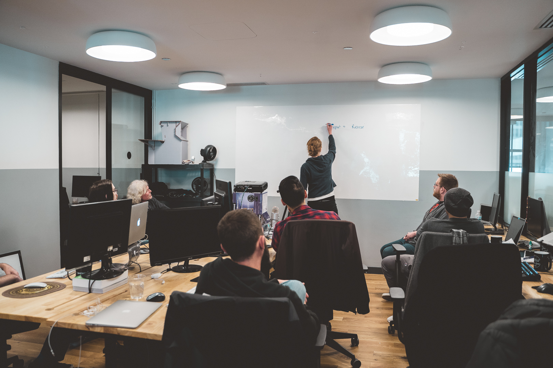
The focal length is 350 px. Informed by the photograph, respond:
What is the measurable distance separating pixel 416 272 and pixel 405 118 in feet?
10.5

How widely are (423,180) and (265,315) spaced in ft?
14.6

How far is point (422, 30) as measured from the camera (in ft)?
9.04

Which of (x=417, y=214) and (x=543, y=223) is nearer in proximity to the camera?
(x=543, y=223)

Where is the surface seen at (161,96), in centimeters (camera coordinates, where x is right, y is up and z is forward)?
(-190, 145, 575)

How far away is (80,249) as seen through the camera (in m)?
1.87

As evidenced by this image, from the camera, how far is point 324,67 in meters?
4.24

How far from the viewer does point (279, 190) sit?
264cm

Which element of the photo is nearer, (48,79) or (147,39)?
(147,39)

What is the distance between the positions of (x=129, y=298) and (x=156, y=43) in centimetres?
262

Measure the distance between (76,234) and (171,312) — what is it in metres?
1.06

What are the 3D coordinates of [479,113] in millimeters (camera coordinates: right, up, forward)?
(2771, 963, 4738)

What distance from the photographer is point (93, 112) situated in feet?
16.0

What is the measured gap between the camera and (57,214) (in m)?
4.12

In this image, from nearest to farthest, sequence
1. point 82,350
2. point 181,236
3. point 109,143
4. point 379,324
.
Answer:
point 181,236
point 82,350
point 379,324
point 109,143

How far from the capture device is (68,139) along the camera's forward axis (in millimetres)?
4543

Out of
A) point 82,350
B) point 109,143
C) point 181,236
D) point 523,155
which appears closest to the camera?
point 181,236

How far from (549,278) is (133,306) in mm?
2568

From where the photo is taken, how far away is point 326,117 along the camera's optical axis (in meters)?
5.11

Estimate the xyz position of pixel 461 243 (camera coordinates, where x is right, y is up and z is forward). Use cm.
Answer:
(117, -38, 219)

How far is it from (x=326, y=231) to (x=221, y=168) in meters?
3.63

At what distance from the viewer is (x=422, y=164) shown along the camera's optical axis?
16.1 ft
